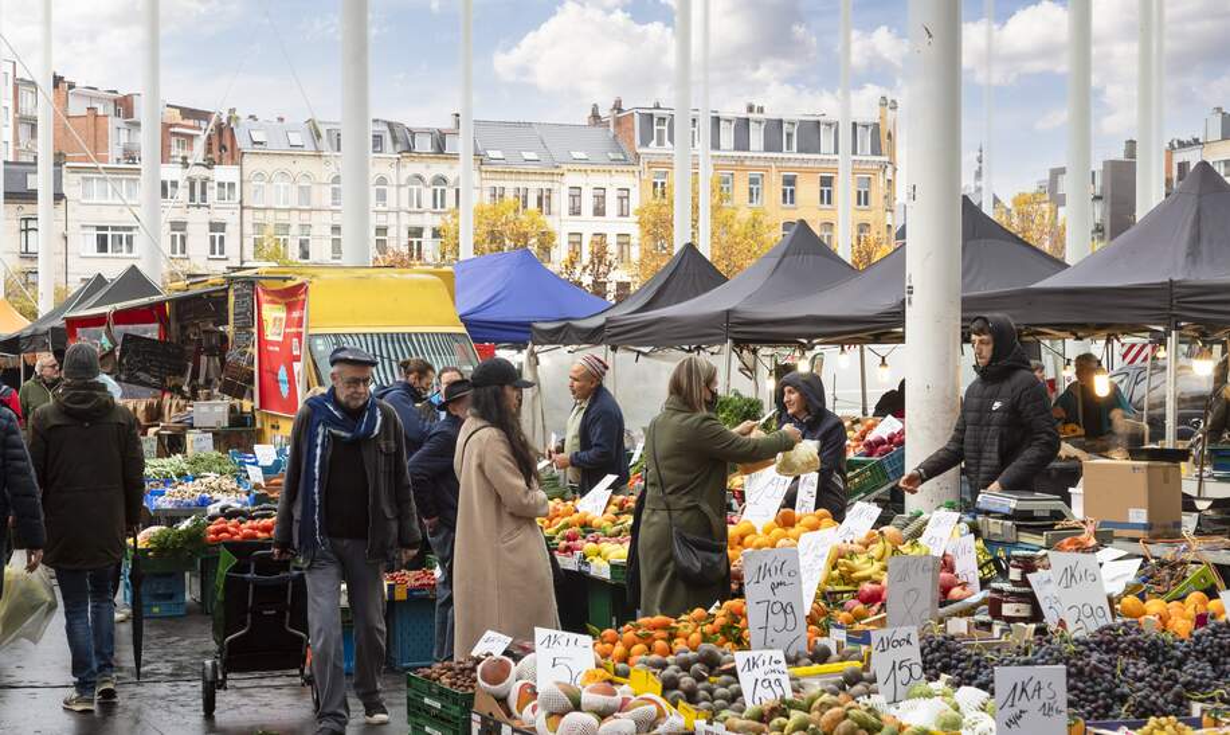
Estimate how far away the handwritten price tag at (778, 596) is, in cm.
587.1
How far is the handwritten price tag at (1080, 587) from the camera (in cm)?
598.0
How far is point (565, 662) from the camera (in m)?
5.660
